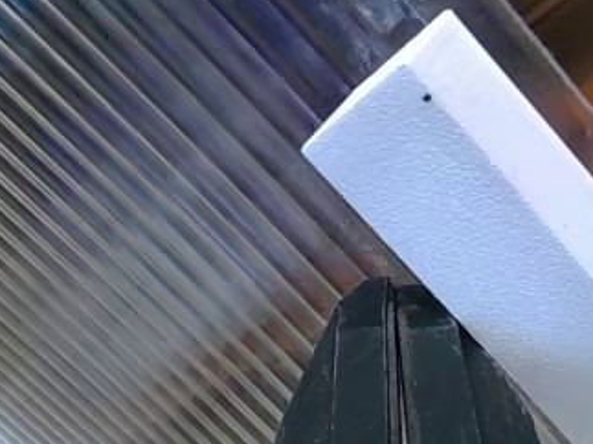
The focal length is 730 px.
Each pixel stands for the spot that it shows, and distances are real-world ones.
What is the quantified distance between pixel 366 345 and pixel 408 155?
1.05 inches

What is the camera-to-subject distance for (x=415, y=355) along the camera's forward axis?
9.1 centimetres

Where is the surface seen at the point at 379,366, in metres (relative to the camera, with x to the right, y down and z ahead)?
(0.010, 0.018, 0.090)

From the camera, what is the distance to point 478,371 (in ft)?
0.292

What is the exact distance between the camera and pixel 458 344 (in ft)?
0.302

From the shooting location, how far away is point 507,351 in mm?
92

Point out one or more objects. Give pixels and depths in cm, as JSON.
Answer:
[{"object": "white handle", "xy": [509, 230], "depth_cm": 8.3}]

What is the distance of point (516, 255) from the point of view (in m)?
0.084

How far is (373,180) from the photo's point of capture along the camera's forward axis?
8.8 cm

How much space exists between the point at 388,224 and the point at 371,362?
1.8cm

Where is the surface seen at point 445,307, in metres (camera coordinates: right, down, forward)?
(0.021, 0.012, 0.099)

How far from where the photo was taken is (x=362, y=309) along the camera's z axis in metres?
0.104

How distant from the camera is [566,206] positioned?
8.6 centimetres
